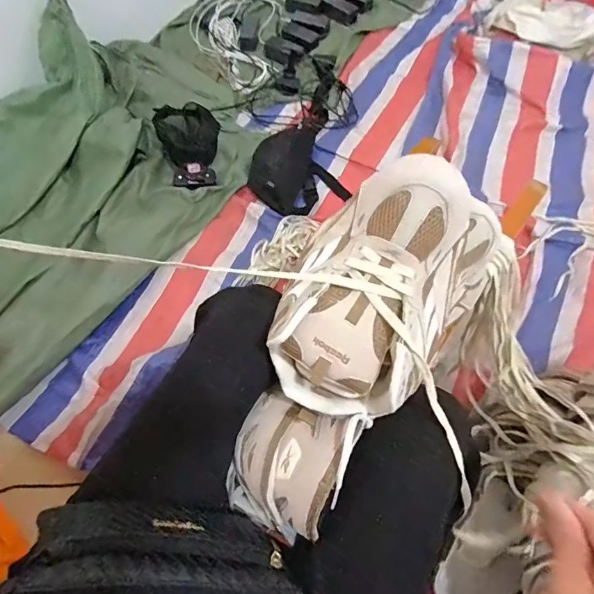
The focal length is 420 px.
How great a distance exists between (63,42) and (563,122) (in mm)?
1343

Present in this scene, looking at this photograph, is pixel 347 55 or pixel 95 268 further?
pixel 347 55

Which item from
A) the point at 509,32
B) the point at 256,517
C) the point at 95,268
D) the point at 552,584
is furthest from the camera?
the point at 509,32

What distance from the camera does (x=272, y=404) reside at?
0.422 m

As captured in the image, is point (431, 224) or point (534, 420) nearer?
point (431, 224)

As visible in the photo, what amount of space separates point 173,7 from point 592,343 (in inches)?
63.11

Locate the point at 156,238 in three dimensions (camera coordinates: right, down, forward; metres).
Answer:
(-0.351, -0.146, 1.037)

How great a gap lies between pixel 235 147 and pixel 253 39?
0.505 m

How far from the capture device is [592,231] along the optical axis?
1.009 m

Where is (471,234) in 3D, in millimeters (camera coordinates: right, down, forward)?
(174, -63, 425)

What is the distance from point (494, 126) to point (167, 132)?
0.914 metres

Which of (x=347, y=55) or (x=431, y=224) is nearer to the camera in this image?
(x=431, y=224)

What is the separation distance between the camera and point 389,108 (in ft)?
4.079

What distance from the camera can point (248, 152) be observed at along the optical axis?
1.140m

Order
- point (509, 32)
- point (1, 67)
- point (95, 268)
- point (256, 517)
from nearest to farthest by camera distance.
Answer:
point (256, 517) → point (95, 268) → point (1, 67) → point (509, 32)

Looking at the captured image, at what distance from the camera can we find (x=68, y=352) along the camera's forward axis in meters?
0.892

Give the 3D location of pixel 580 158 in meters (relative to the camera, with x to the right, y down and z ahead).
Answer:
(0.744, -0.364, 1.128)

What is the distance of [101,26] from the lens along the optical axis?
1.248 metres

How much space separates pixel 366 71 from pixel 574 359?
997 millimetres

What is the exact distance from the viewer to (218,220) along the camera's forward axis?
107.8 centimetres

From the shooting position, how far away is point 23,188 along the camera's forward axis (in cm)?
116.0

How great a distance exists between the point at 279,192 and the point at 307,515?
0.955 m

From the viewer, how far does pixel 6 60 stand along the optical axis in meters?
1.063
